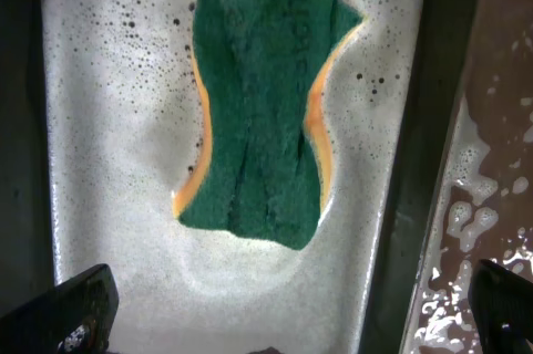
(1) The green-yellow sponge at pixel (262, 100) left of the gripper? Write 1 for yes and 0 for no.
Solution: 1
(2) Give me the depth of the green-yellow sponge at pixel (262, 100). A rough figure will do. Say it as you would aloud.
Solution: sixteen centimetres
